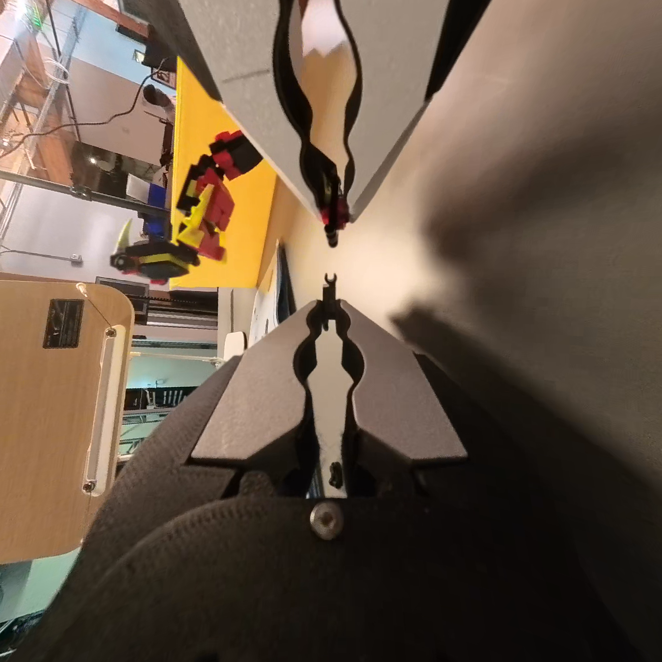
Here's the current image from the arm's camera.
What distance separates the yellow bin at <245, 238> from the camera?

Around 34.0 centimetres.

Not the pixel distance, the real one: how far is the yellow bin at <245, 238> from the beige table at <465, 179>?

Around 28.4 centimetres.

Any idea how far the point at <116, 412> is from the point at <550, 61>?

Around 49.2 centimetres.

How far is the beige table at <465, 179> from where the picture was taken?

Around 11.1 centimetres.

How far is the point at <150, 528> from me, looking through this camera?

Around 5.2 centimetres.

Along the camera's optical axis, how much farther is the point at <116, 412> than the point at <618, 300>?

Around 29.8 centimetres.

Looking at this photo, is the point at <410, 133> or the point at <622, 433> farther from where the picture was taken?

The point at <410, 133>.

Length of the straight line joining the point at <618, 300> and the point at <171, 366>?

Around 484.3 centimetres.

